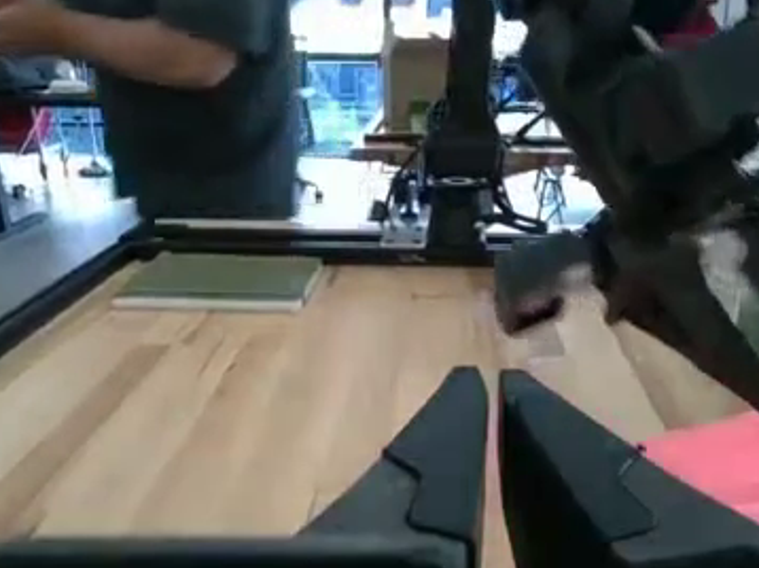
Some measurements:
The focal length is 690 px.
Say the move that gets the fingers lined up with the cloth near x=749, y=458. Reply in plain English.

17.7 centimeters to the right and 18.0 centimeters down, then it's aligned.

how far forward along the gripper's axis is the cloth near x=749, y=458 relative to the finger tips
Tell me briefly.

About 25.1 centimeters along the axis.

